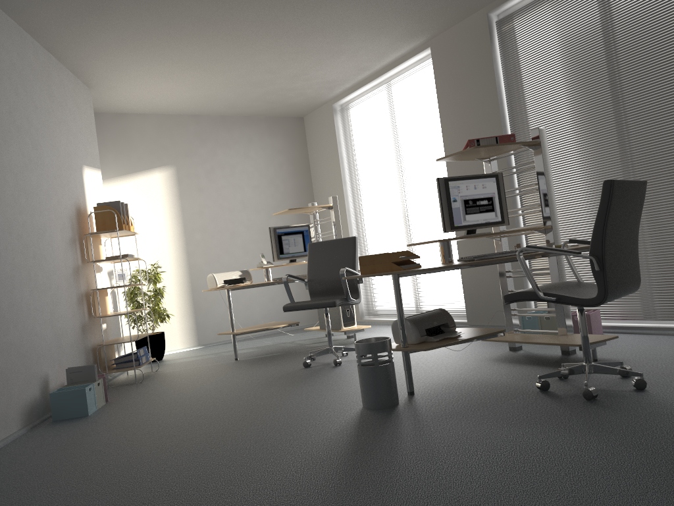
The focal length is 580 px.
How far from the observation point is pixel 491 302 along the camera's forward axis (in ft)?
18.7

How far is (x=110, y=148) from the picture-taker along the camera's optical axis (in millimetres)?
7026

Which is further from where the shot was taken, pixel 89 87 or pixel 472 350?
pixel 89 87

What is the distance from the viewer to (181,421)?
3.51 meters

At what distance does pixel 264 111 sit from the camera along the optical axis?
7.86 meters

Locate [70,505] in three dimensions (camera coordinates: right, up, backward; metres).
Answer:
(-1.07, -1.01, -2.34)

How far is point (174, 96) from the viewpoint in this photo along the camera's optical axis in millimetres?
6766

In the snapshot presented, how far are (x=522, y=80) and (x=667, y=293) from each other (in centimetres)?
220

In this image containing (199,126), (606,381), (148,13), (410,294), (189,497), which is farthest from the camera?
(199,126)

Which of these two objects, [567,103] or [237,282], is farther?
[237,282]

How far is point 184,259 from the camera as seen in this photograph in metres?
7.38

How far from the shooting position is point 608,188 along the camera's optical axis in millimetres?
2734

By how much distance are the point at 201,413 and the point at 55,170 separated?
103 inches

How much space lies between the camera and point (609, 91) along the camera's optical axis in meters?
4.51

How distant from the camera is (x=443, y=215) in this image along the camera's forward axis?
155 inches

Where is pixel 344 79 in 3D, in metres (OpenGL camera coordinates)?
(0.09, 2.07, -6.96)

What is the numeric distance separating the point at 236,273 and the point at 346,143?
2.61 m

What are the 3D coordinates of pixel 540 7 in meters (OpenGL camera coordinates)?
(1.73, 2.08, -4.95)

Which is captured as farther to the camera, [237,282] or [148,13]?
[237,282]

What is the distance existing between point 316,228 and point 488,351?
288 cm

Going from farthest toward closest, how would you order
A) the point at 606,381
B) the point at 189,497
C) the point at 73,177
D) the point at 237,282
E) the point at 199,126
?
the point at 199,126 > the point at 237,282 > the point at 73,177 > the point at 606,381 > the point at 189,497

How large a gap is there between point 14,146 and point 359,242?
4.48 meters

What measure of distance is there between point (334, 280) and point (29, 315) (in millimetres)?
2395
